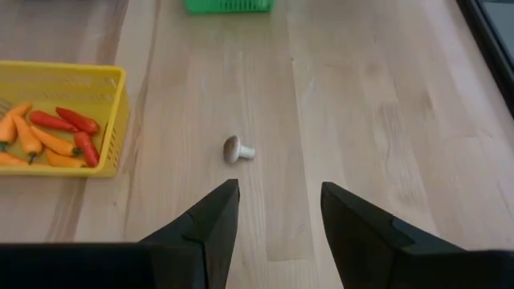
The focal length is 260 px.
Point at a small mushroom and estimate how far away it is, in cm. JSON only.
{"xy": [234, 149], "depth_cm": 27.6}
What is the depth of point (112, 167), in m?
0.26
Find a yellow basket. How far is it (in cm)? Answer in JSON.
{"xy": [81, 87], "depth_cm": 28.1}
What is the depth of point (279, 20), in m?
0.39
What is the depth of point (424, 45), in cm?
39.6
